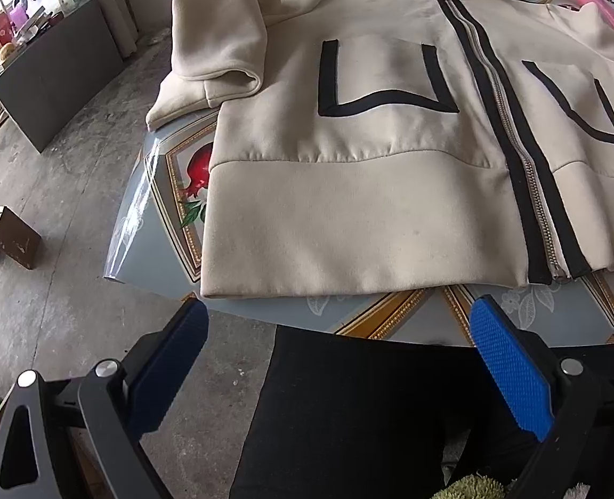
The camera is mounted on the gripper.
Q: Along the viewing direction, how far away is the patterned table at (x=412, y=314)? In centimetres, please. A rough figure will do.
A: The patterned table at (x=412, y=314) sits about 18 cm away.
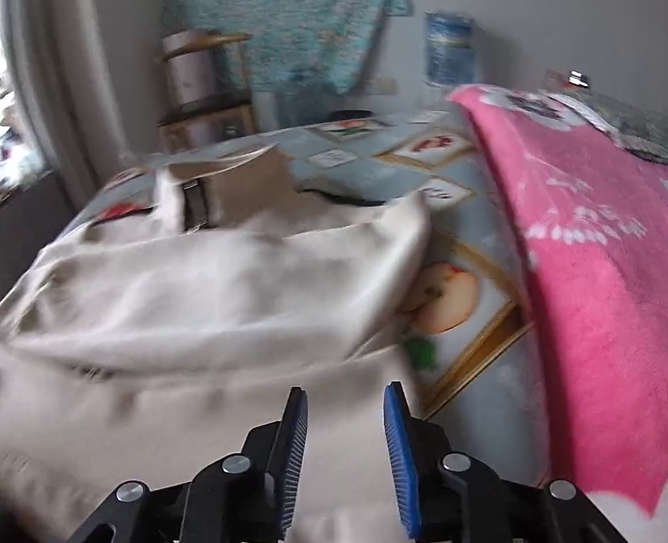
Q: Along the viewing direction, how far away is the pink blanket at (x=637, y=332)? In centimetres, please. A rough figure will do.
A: The pink blanket at (x=637, y=332) sits about 18 cm away.
